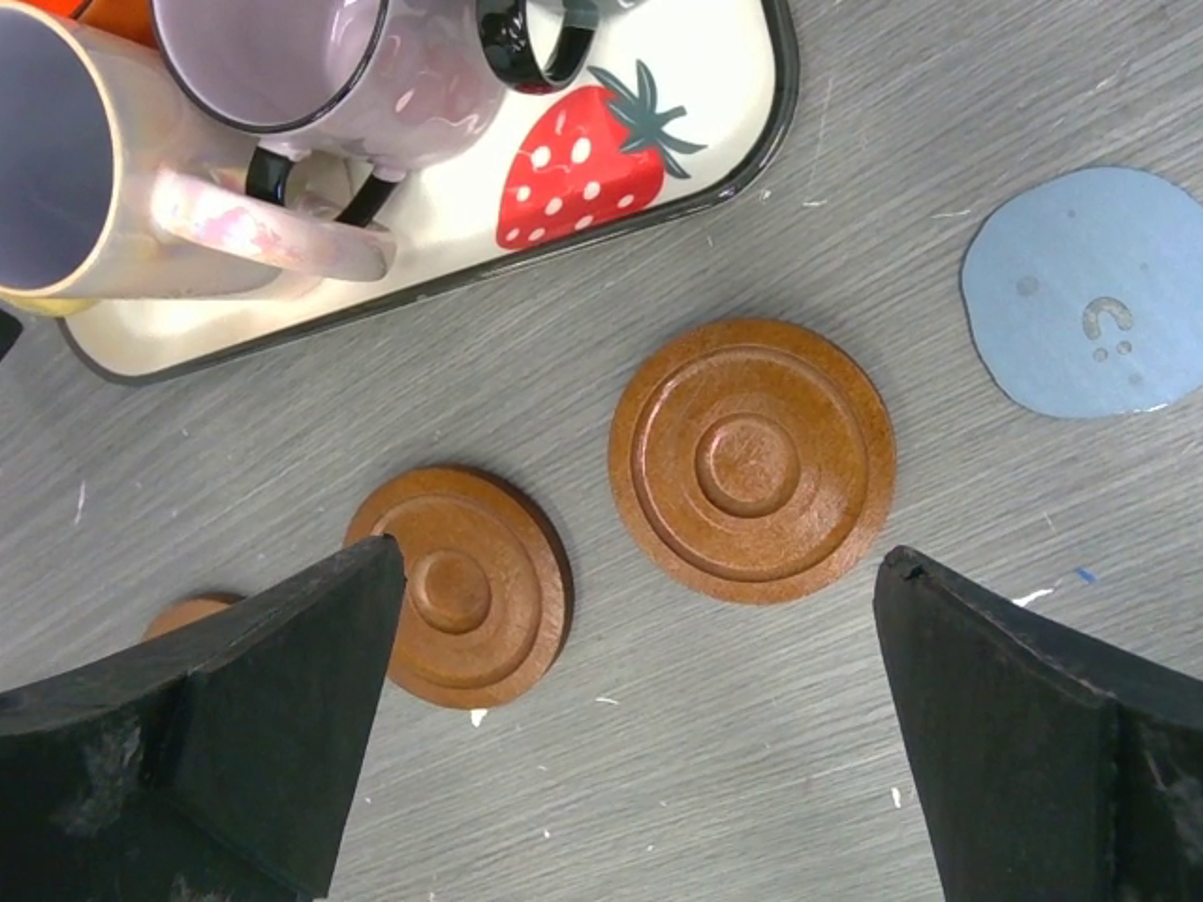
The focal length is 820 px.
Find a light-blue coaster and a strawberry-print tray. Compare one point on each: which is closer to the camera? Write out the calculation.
Light-blue coaster: at (1106, 273), depth ≈ 27.1 cm
Strawberry-print tray: at (617, 155), depth ≈ 30.7 cm
Compare the depths: 27.1 < 30.7
Closer: light-blue coaster
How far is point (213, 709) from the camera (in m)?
0.086
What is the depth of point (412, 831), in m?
0.396
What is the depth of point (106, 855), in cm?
6.9
